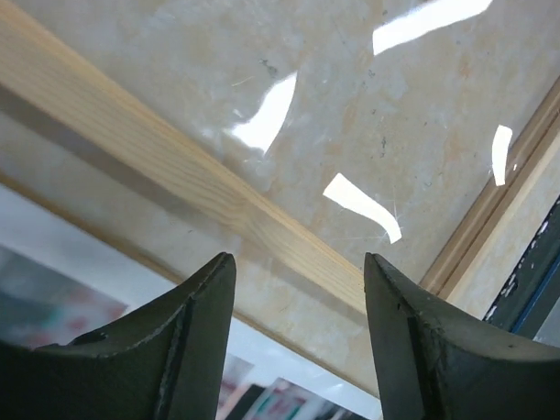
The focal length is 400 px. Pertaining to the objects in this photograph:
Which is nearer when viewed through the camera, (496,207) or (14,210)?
(14,210)

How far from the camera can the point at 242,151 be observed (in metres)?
0.174

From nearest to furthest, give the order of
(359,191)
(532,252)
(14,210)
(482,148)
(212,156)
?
(14,210) → (212,156) → (359,191) → (482,148) → (532,252)

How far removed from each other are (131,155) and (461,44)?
0.624ft

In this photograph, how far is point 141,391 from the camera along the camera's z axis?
65 millimetres

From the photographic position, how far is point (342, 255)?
8.99 inches

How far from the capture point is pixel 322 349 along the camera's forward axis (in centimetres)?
24.7

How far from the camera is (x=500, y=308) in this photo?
366mm

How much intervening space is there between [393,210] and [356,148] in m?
0.054

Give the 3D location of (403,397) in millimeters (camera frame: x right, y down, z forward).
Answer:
(30, 45, 92)

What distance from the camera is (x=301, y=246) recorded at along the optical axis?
0.206 m

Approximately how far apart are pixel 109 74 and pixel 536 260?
401 millimetres

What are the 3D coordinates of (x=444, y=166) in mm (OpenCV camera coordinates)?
(107, -28, 251)

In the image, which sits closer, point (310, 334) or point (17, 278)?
point (17, 278)

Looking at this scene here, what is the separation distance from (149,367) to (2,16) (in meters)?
0.114

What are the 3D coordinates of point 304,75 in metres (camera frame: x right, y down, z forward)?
(0.011, -0.060, 0.177)

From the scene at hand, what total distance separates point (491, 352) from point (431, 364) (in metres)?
0.013

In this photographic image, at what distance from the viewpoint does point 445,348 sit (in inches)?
2.61

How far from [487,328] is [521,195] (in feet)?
0.802

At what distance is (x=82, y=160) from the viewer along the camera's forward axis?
0.469 feet

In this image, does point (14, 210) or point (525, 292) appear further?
point (525, 292)

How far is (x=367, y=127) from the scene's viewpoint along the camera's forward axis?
206mm

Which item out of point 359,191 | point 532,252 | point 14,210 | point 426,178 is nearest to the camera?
point 14,210
